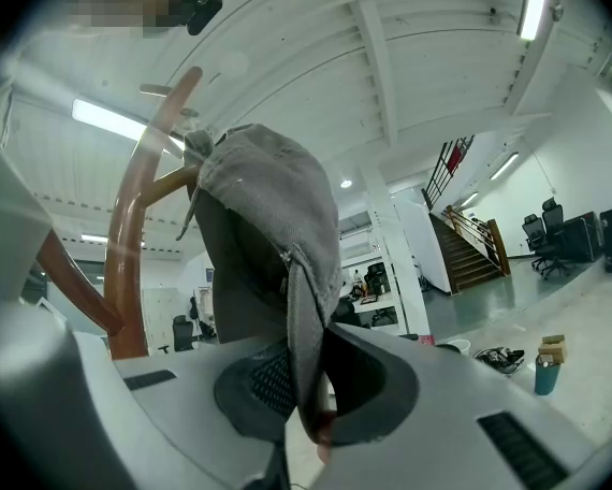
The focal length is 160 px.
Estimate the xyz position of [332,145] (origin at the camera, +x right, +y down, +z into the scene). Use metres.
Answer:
(0.323, -1.289, 1.883)

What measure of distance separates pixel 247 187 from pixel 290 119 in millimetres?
1834

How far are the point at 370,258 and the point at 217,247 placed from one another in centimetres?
142.0

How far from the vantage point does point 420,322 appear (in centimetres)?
134.7

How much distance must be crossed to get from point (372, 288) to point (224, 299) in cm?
174.0

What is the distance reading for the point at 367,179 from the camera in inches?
72.61

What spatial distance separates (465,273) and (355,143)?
359.2 cm

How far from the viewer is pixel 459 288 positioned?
8.509 feet

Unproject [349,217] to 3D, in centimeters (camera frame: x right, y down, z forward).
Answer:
(43.4, -27.6, 157.1)

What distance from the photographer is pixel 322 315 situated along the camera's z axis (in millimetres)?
94

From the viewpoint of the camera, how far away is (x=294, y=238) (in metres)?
0.090

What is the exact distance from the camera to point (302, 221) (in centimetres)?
9.7

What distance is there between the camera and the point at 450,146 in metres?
2.989

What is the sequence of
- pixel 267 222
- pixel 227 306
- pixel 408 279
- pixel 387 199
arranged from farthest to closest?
pixel 387 199
pixel 408 279
pixel 227 306
pixel 267 222

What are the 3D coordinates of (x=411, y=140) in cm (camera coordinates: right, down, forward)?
(136.2, -138.8, 164.5)

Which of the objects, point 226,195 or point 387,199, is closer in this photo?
point 226,195

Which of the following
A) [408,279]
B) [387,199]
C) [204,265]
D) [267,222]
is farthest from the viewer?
[204,265]

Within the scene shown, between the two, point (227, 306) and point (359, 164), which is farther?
point (359, 164)

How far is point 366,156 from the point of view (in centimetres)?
189.9

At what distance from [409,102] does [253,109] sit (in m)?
1.667

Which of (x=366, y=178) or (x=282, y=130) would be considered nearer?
(x=282, y=130)

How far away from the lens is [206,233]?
0.477 feet

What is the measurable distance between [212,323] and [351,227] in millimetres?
4986
